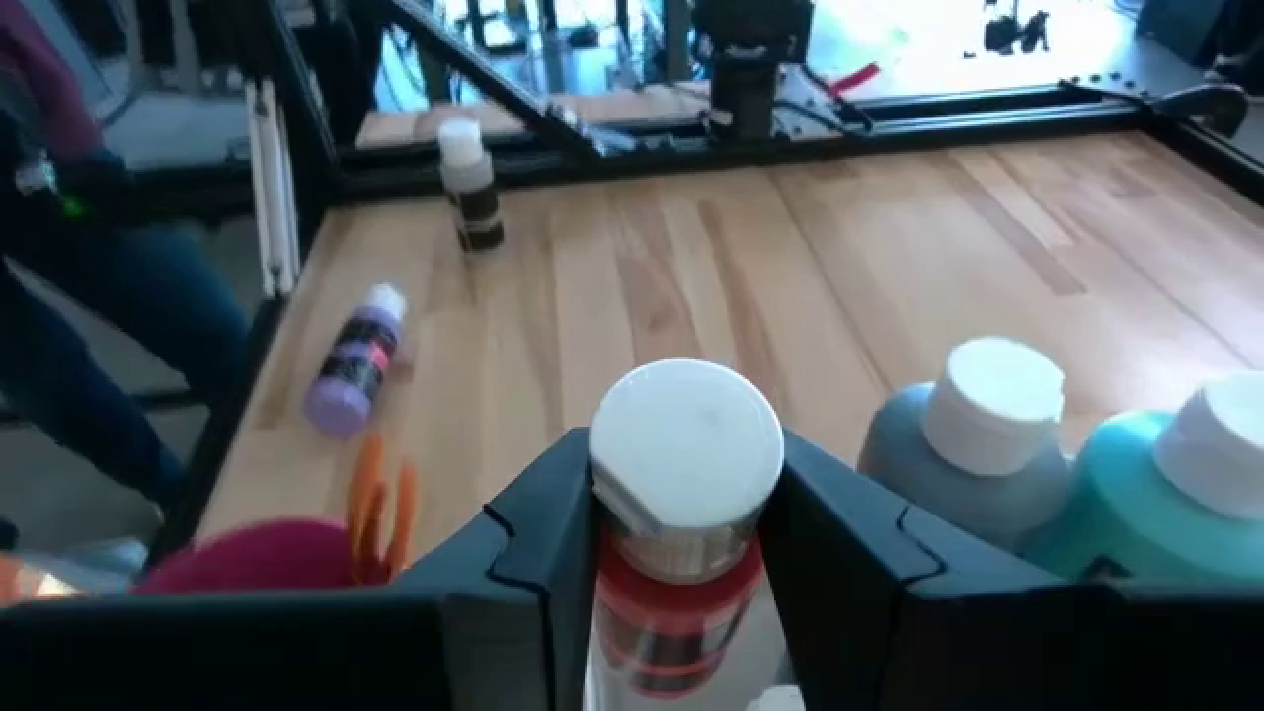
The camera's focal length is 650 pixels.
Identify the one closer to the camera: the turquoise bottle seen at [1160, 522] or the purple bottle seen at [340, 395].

the turquoise bottle

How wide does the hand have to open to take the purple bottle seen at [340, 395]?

0.030 m

